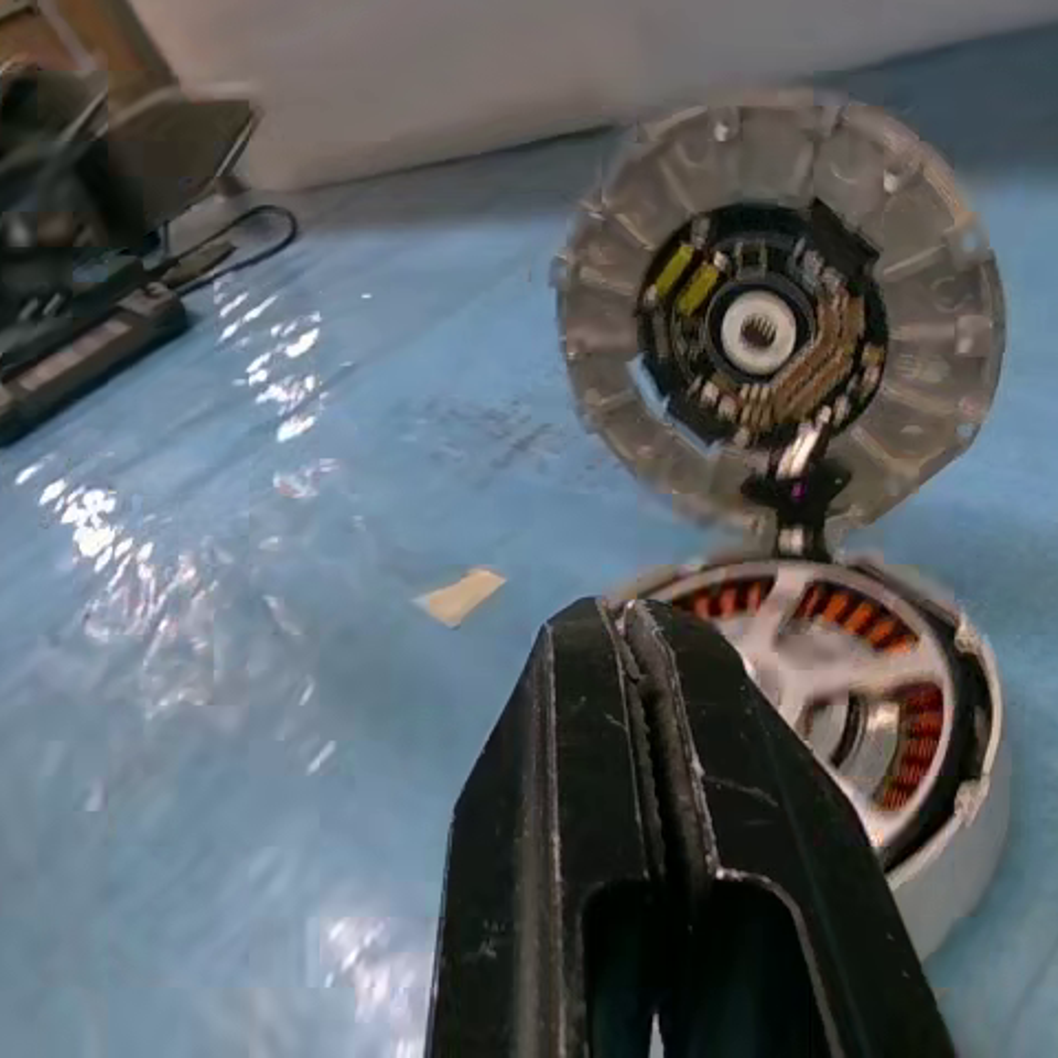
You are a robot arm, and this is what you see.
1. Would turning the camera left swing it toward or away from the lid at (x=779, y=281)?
Away from
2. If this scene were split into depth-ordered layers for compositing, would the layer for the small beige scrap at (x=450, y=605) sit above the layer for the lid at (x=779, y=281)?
No
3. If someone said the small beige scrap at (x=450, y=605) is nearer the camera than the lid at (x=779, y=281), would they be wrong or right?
Wrong
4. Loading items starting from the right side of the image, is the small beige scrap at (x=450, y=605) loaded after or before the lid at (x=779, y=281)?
After
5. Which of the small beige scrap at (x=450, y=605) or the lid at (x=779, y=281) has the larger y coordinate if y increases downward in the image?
The small beige scrap
